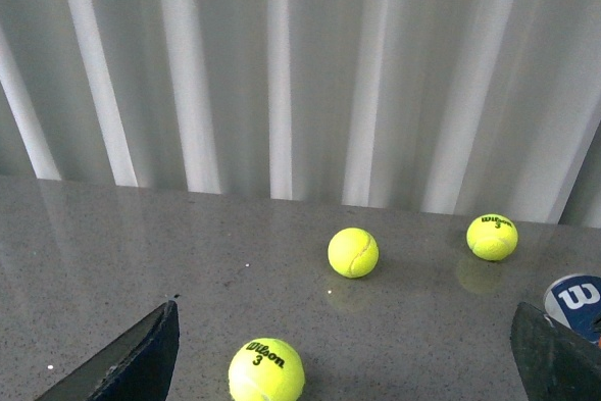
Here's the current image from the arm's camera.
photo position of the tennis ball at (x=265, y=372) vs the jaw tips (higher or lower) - lower
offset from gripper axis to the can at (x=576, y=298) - 22.8 cm right, then 15.5 cm down
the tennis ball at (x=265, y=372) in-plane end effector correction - 4.2 cm left, then 20.8 cm down
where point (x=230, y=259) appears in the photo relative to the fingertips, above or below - above
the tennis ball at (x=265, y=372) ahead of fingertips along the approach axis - 16.5 cm
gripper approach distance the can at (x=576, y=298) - 19.9 cm
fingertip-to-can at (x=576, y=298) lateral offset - 22.8 cm right
